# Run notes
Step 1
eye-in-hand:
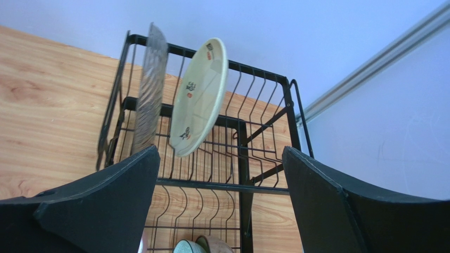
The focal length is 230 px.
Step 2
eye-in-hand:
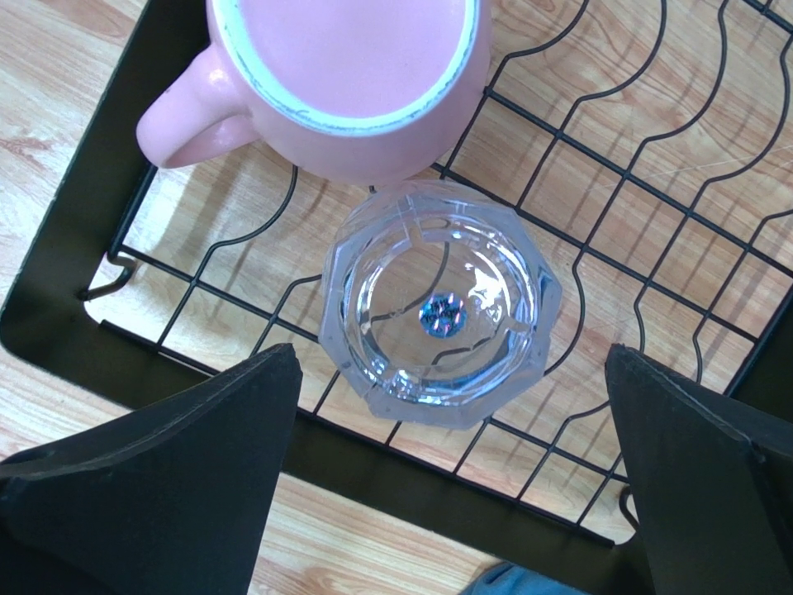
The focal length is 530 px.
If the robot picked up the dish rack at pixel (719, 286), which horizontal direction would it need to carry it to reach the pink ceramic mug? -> Left
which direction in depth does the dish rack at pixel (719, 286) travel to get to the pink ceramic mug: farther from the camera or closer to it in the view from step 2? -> Closer
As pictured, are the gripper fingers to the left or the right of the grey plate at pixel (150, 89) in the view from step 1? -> Right
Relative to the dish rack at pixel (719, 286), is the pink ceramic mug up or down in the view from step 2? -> Up
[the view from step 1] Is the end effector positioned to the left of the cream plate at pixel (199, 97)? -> No
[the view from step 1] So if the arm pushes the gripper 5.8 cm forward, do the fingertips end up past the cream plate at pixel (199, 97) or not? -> No
